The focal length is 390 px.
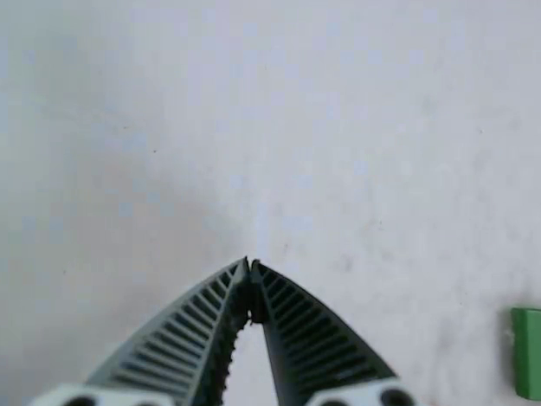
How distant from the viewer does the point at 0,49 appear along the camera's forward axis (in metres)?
0.184

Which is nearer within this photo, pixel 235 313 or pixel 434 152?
pixel 235 313

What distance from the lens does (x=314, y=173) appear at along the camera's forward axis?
0.170m

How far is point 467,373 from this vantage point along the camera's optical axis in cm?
15.4

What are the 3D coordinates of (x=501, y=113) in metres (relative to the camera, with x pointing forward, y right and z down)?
(0.176, 0.104, -0.040)

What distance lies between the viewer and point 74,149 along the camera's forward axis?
0.173 meters

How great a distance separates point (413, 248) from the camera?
0.164 metres

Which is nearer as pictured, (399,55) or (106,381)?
(106,381)

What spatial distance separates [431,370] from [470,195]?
0.074 metres

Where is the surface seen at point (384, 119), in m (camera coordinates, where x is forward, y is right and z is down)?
(0.176, 0.051, -0.038)

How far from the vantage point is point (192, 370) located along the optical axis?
0.271ft

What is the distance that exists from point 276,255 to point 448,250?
0.072 m

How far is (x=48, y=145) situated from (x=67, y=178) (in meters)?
0.018

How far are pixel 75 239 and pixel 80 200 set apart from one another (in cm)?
1.7

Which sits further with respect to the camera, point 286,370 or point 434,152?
point 434,152

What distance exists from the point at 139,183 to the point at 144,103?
0.037 m

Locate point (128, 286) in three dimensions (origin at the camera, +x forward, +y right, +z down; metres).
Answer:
(0.160, -0.058, 0.034)

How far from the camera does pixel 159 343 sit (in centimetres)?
8.9

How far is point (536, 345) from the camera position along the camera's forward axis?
0.150 meters

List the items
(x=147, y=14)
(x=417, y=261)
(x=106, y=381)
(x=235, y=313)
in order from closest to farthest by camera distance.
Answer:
(x=106, y=381) < (x=235, y=313) < (x=417, y=261) < (x=147, y=14)

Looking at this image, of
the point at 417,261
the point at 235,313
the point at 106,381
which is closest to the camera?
the point at 106,381

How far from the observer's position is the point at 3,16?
0.615ft

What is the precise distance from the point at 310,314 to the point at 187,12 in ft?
0.511
